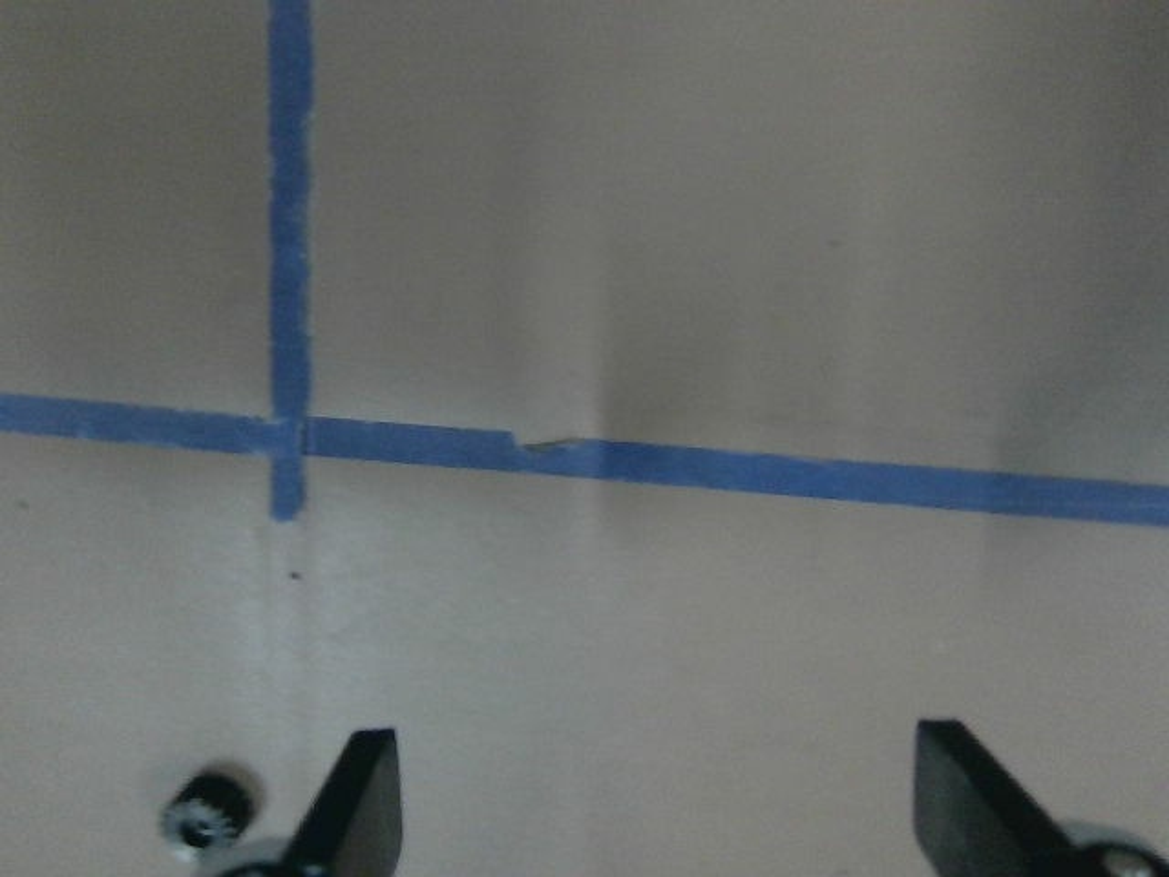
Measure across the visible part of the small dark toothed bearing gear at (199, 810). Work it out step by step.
Actual size ≈ 2.0 cm
Opposite edges: (180, 791), (232, 843)
Apparent size = sqrt((232 - 180)^2 + (843 - 791)^2) = 74 px
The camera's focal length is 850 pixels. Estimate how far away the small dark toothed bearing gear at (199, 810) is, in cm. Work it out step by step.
Distance = focal length * actual size / apparent size = 850 * 2.0 / 74 = 23.0 cm
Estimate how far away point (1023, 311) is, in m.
0.190
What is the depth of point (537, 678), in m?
0.220
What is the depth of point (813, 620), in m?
0.212
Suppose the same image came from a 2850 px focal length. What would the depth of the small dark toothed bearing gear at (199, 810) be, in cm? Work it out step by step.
Distance = focal length * actual size / apparent size = 2850 * 2.0 / 74 = 77.0 cm
